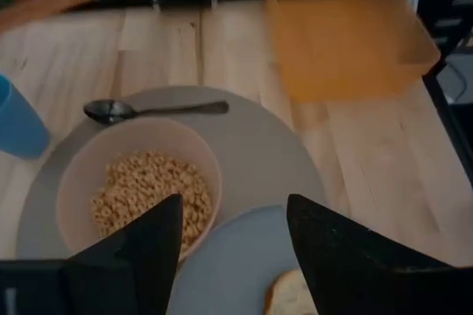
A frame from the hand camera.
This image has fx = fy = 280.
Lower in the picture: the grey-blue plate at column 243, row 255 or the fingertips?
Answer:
The grey-blue plate at column 243, row 255 is lower in the picture.
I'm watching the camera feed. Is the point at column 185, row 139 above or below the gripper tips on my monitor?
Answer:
The point at column 185, row 139 appears above the gripper tips in the photo.
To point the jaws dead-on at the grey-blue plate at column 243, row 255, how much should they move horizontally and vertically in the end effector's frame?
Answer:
0.9 inches to the right and 6.0 inches down should do it.
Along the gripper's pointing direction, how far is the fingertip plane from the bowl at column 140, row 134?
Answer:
About 9.3 inches, forward only.
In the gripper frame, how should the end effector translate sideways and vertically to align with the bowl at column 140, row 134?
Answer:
The alignment correction needed for the bowl at column 140, row 134 in the gripper's own frame is 3.9 inches to the left and 1.3 inches down.
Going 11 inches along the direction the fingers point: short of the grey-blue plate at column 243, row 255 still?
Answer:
no
